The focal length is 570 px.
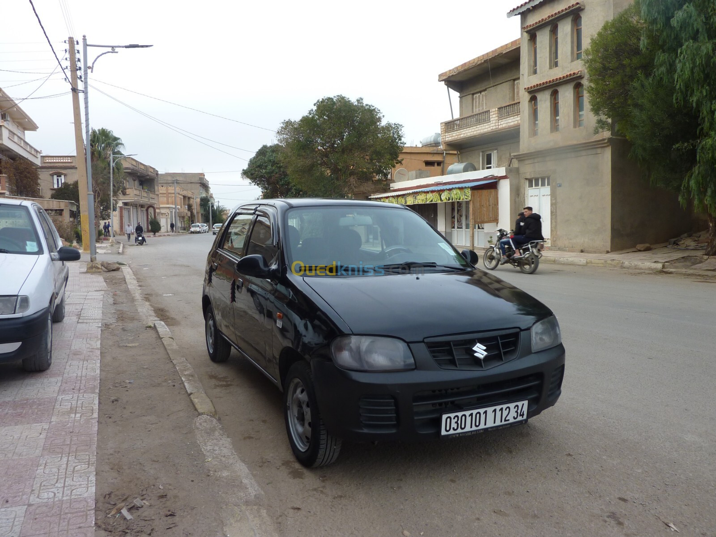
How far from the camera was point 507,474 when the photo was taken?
3252 mm

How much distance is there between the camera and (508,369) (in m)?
3.15

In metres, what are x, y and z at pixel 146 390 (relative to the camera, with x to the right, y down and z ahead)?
(-1.85, 1.06, 4.98)

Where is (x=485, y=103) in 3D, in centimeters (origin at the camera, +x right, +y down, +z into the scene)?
(678, -878, 3042)

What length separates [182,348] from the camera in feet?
22.0

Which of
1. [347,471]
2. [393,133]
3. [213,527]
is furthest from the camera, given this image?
[393,133]

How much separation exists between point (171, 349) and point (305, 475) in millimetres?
3532

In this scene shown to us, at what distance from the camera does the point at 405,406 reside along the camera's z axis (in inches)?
117

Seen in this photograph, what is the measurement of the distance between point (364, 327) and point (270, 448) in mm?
1247

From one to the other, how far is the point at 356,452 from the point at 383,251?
1.50 m

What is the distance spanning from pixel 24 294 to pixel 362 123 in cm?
3151

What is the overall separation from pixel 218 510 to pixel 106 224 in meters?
50.1

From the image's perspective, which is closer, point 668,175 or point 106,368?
point 106,368

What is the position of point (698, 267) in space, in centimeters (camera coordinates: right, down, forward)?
(890, -3, 1494)

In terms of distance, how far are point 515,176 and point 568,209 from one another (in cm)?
347

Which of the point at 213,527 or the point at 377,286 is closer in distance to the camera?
the point at 213,527

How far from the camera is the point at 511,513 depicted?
9.34 ft

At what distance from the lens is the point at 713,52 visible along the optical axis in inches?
528

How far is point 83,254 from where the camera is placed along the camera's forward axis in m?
25.9

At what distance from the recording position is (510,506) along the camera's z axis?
2906 millimetres

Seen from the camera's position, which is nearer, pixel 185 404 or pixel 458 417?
pixel 458 417

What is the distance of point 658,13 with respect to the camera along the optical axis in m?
14.3

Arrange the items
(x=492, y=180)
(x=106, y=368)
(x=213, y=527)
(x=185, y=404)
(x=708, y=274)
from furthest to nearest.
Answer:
1. (x=492, y=180)
2. (x=708, y=274)
3. (x=106, y=368)
4. (x=185, y=404)
5. (x=213, y=527)
